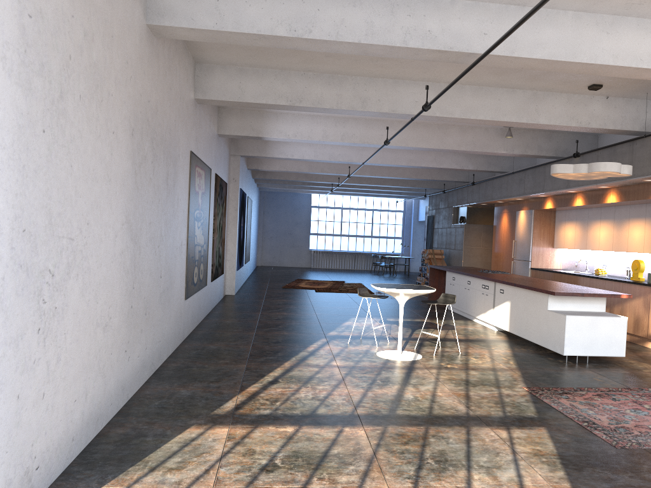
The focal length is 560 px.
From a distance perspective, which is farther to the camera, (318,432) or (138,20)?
(138,20)

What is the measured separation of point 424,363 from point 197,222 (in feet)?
13.7

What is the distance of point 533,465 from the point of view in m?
4.07

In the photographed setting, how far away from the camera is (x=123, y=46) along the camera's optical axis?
4.52 meters

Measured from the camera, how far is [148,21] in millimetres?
5203

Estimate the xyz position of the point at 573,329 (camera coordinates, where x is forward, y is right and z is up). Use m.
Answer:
(7.67, 3.05, -1.00)

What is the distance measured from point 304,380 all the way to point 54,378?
3.07 meters

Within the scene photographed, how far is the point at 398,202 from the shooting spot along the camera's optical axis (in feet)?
91.1

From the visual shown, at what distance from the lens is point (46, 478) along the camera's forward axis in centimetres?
335

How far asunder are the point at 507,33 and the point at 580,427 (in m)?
3.46

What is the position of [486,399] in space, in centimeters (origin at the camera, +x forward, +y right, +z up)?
(573, 139, -146)

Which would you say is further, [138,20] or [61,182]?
[138,20]

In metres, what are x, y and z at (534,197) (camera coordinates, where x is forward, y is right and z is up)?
(13.21, 4.34, 1.39)

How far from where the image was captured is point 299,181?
787 inches

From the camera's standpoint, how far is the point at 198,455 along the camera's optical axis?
3.97 m

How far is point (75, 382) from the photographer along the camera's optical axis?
3.77 m

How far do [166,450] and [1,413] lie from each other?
1469 mm

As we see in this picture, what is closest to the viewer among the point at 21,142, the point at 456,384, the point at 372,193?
the point at 21,142

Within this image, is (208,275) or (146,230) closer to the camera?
(146,230)

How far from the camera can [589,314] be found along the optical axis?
308 inches

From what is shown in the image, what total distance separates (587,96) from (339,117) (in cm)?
463

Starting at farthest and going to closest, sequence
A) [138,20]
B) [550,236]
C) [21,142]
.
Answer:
[550,236] → [138,20] → [21,142]

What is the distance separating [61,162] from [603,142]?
433 inches
